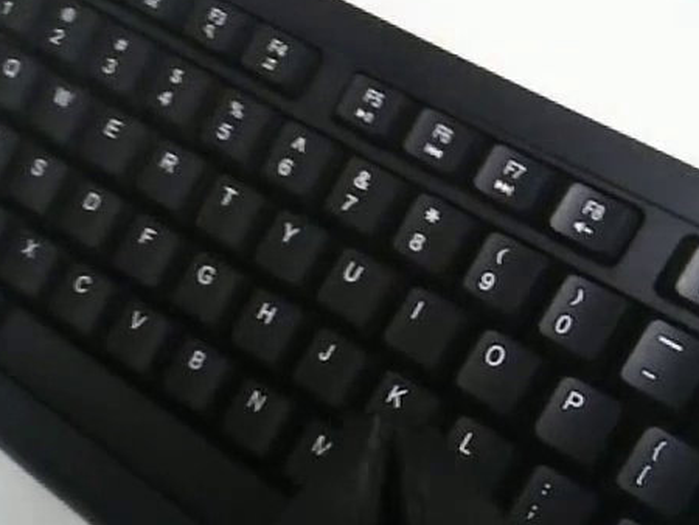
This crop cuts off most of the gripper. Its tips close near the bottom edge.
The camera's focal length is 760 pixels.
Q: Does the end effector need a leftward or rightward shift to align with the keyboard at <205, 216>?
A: left
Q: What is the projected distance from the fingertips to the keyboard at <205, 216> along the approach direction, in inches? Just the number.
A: 3.4
